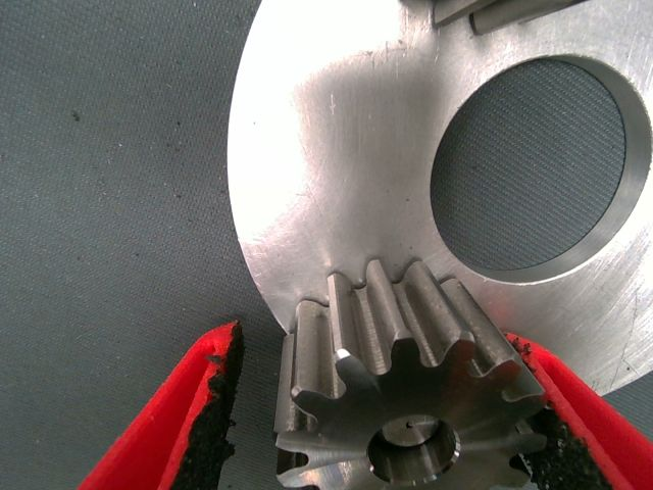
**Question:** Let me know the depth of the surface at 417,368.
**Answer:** I'd estimate 0.066 m.

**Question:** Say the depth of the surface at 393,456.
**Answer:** Approximately 0.079 m.

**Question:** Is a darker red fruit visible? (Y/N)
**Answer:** N

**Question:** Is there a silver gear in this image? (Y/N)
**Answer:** Y

